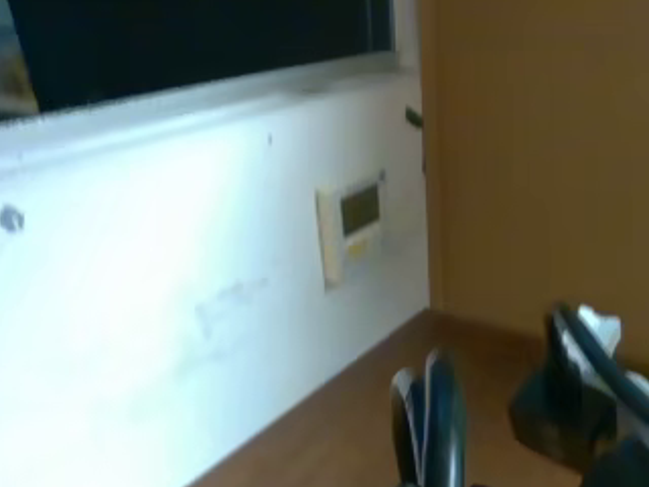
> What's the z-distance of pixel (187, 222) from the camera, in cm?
approximately 67.8 centimetres
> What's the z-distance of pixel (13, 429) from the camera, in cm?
approximately 58.2 centimetres
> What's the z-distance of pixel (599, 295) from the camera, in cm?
approximately 85.4 centimetres
